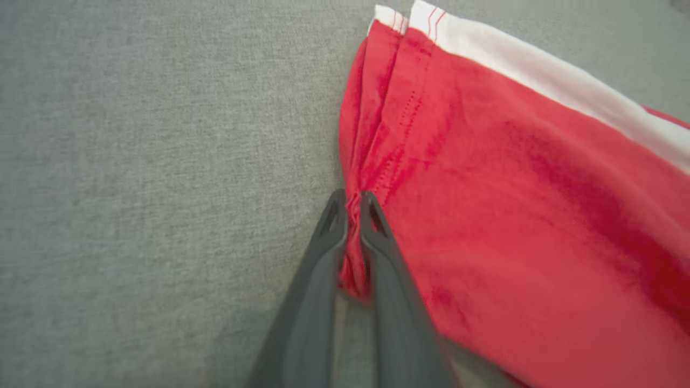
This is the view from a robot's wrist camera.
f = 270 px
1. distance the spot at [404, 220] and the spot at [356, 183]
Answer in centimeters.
About 2.3 centimeters apart.
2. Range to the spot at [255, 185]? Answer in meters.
I'd estimate 0.104 meters.
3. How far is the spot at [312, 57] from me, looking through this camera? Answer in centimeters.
The camera is 13.7 centimeters from the spot at [312, 57].
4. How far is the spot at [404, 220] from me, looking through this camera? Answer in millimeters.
Its depth is about 99 millimeters.
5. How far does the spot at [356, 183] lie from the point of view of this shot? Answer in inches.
The spot at [356, 183] sits about 4.0 inches away.
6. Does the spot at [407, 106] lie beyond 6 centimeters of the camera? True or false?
True
